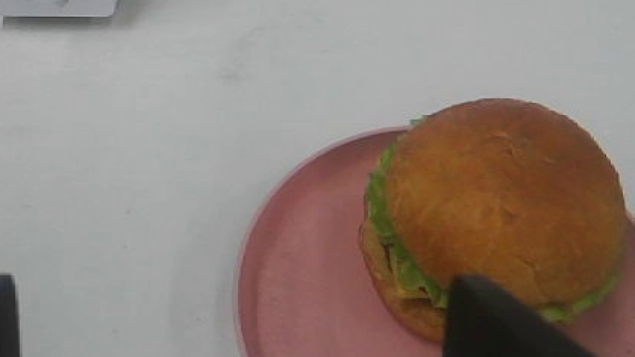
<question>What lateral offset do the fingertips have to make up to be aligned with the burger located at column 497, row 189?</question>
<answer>right 4.4 in</answer>
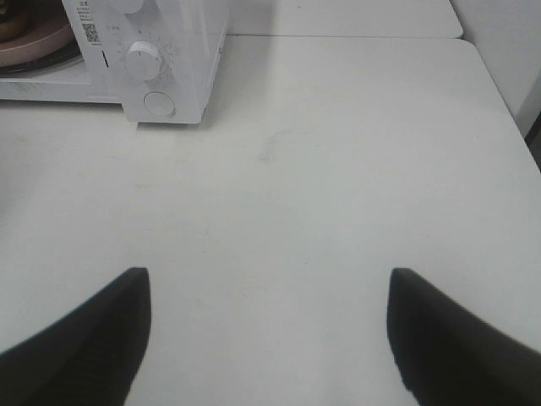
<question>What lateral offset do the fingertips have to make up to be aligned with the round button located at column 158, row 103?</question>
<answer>left 5.0 in</answer>
